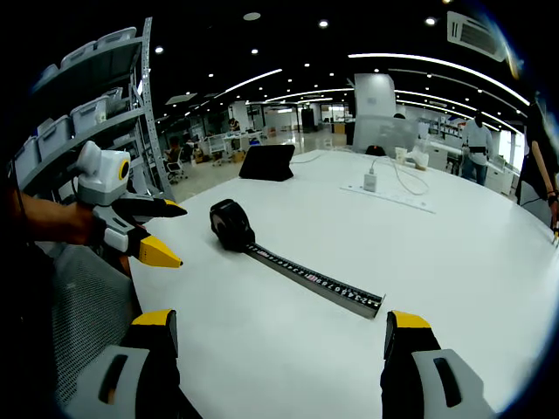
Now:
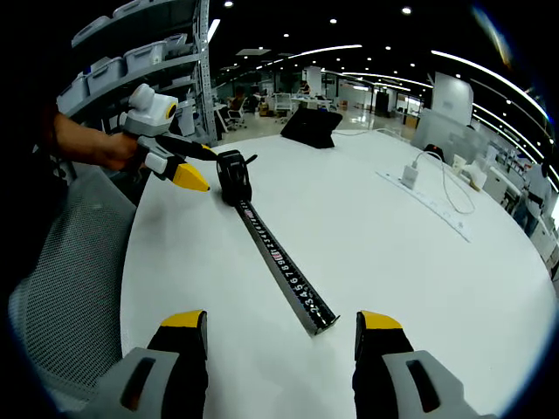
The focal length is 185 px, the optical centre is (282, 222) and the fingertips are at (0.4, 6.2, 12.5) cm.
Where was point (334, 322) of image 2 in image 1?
[382, 302]
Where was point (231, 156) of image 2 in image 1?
[228, 206]
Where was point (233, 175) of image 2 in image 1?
[237, 222]
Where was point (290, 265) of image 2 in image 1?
[327, 280]
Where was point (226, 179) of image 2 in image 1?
[227, 229]
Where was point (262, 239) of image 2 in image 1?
[290, 270]
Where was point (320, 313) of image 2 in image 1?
[370, 301]
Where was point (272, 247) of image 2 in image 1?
[303, 273]
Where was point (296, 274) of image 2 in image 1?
[336, 284]
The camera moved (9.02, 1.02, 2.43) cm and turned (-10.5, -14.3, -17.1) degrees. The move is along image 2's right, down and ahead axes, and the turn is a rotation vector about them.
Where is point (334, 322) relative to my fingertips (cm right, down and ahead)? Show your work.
In image 1: (382, 302)
Lens distortion: too large to triangulate
Depth by eye ≈ 15.2 cm
Right of the camera ≈ 4.9 cm
Down from the camera ≈ 9.4 cm
From the fingertips = (right, down, depth) − fingertips = (4.9, 9.4, 15.2) − (0.4, 6.2, 12.5) = (4.5, 3.2, 2.7) cm
Between the fingers? no
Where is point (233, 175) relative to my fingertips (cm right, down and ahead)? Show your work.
In image 1: (237, 222)
Lens distortion: small
Without the rotation = (237, 222) rotated by (10.5, 14.3, 17.1) degrees = (290, 182)
Disparity in x = 290 − 233 = 57 px
Pixels from centre = 290 − 282 = 8 px
Depth = (focal length × move right − pixels from centre × move ahead) ÷ disparity = (185 × 9.02 − 8 × 2.43) ÷ 57 = (1668.7 − 19.44) ÷ 57 = 1649.26 ÷ 57 = 28.9 cm
Right of the camera ≈ -7.9 cm
Down from the camera ≈ -7.8 cm
From the fingertips = (right, down, depth) − fingertips = (-7.9, -7.8, 28.9) − (0.4, 6.2, 12.5) = (-8.3, -14.0, 16.4) cm
Between the fingers? no
